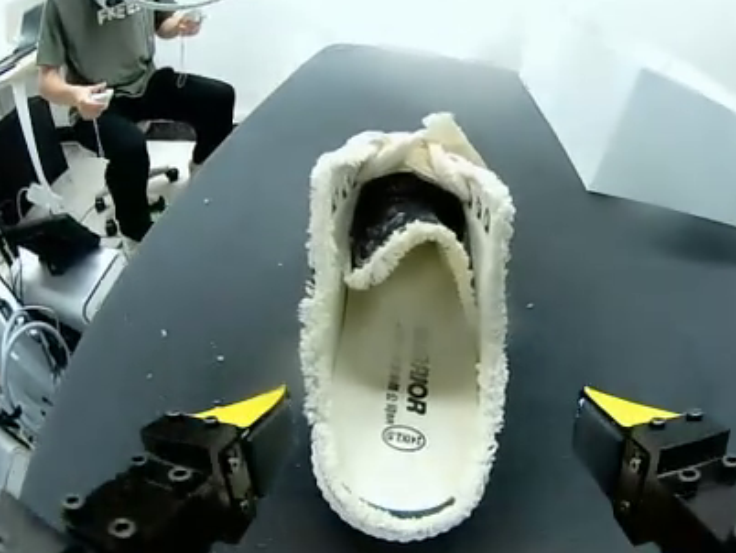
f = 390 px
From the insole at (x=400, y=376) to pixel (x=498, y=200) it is 9.0 centimeters.
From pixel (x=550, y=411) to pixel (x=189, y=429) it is 17.6 centimeters.
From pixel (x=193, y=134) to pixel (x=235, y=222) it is 179.8 centimeters.
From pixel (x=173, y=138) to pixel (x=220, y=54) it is 53.4 centimeters.
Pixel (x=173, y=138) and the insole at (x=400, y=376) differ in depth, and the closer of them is the insole at (x=400, y=376).
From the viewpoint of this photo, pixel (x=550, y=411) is 18.2 centimeters away.
